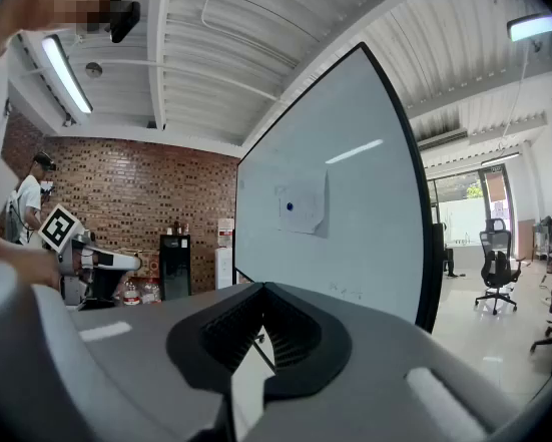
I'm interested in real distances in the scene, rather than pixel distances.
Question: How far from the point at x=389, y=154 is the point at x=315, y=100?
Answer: 35.2cm

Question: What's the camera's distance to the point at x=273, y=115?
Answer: 168.8cm

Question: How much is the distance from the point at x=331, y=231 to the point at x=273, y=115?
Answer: 188.4cm

